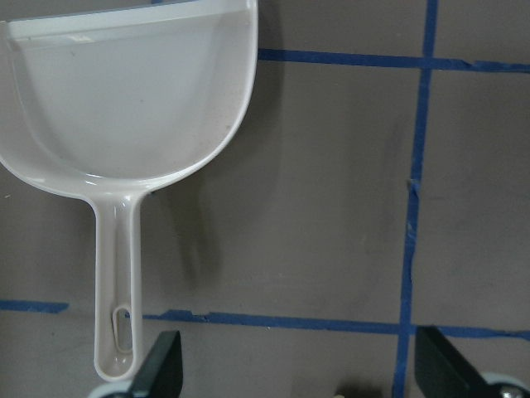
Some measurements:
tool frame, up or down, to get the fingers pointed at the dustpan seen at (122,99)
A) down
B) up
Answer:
B) up
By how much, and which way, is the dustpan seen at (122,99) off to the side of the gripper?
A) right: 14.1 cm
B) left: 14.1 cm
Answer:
B) left: 14.1 cm
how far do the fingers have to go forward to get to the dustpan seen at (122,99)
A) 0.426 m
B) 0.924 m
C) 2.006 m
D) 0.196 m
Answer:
D) 0.196 m
